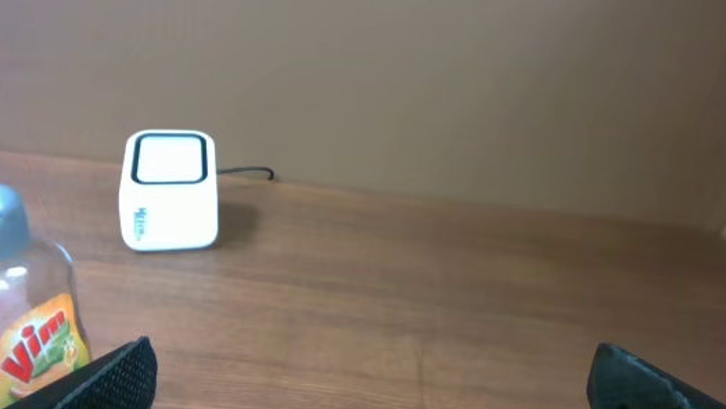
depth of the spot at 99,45 I'd say 569 millimetres.
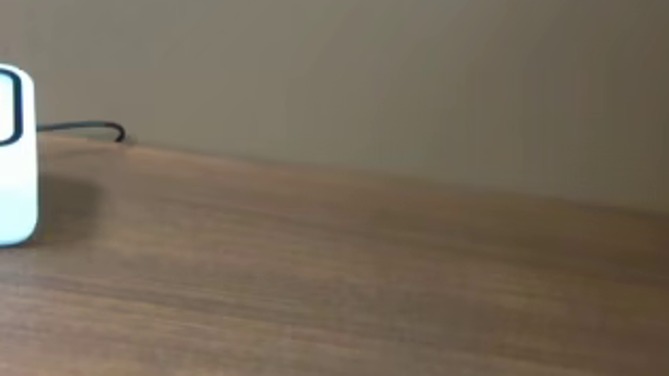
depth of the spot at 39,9 I'd say 568 millimetres.
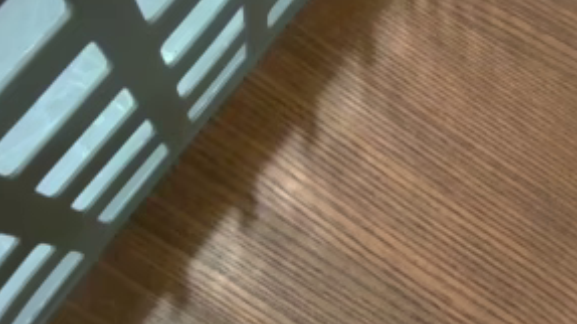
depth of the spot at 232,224 I'd say 234 millimetres.
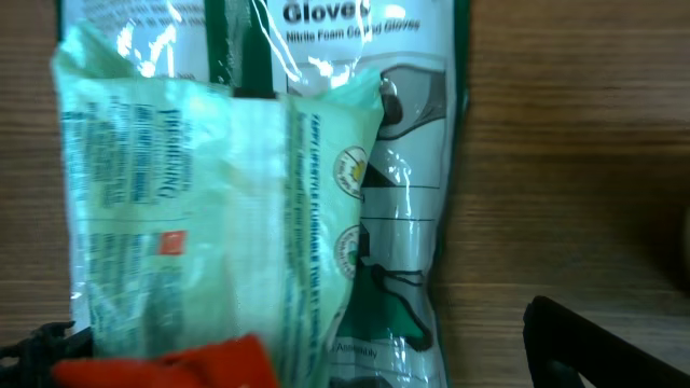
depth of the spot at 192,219 I'd say 75 millimetres.
